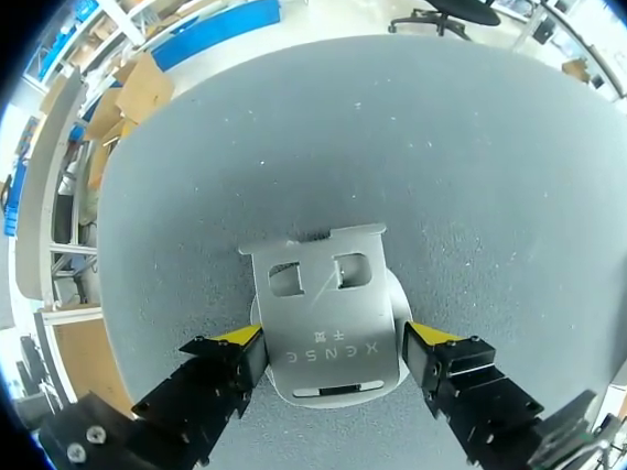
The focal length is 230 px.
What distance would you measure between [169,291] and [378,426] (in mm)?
160

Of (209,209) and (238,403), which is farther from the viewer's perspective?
(209,209)

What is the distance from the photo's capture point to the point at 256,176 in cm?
13.3

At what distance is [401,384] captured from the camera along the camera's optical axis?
105 millimetres

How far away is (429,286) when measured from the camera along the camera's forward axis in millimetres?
112

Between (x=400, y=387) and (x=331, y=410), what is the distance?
4.3cm

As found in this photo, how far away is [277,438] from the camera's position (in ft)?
0.354

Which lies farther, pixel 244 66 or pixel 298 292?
pixel 244 66

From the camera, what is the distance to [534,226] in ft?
0.344

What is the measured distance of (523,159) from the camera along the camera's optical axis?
4.41 inches

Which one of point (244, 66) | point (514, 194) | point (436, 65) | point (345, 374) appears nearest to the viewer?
point (345, 374)

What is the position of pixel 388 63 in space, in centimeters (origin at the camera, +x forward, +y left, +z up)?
(13.6, -5.3, 13.4)

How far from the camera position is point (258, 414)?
0.368 ft

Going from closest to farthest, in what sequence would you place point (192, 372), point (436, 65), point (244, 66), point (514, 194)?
1. point (192, 372)
2. point (514, 194)
3. point (436, 65)
4. point (244, 66)

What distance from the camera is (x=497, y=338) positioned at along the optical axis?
10.0 cm

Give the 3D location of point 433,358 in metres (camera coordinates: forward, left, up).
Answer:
(0.063, -0.040, -0.042)

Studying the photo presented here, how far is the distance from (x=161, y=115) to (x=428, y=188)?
0.226m

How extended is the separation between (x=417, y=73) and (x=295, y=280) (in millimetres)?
170

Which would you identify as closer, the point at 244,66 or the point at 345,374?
the point at 345,374

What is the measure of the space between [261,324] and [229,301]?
0.034m

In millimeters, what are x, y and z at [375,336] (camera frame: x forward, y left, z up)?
(92, -26, -44)

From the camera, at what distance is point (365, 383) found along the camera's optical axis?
90mm

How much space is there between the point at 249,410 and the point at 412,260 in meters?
0.137
